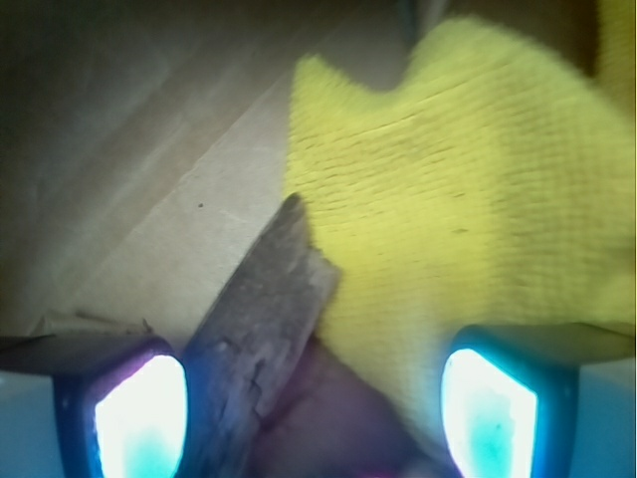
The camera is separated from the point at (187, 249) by 4.1 in.
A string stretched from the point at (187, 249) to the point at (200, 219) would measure 0.4 in.
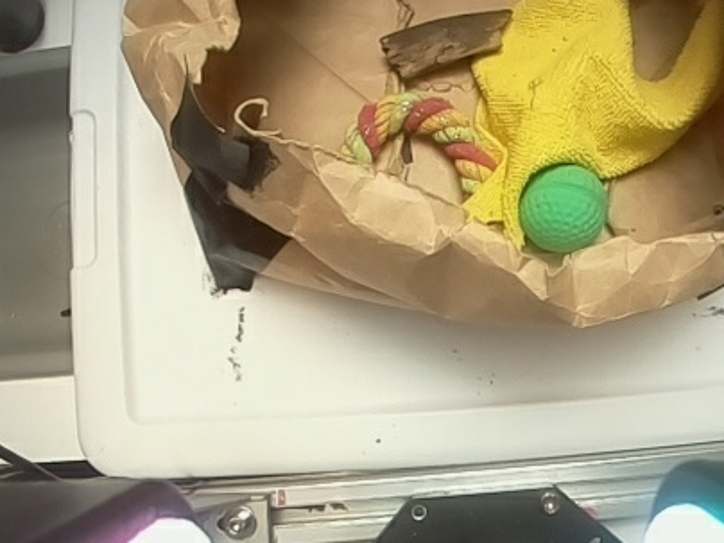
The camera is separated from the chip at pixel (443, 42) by 11.0 in.
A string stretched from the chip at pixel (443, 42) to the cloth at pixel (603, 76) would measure 3.0 in.
